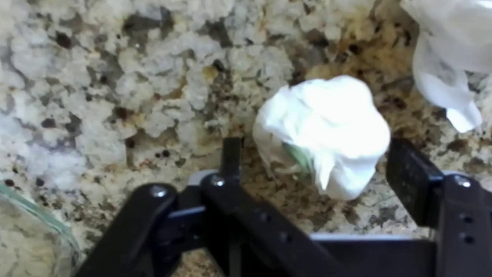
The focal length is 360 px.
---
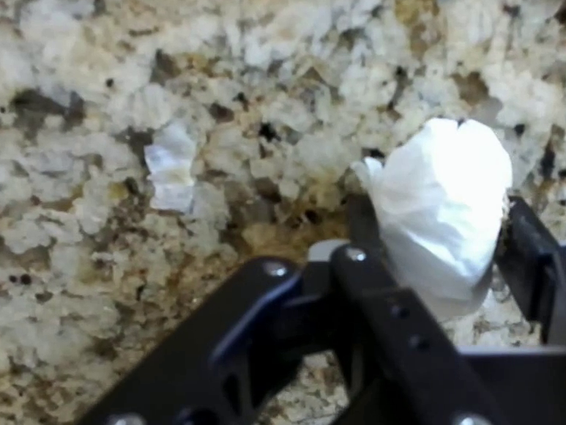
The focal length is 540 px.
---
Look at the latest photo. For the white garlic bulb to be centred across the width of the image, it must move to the left.
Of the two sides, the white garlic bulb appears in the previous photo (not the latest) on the right.
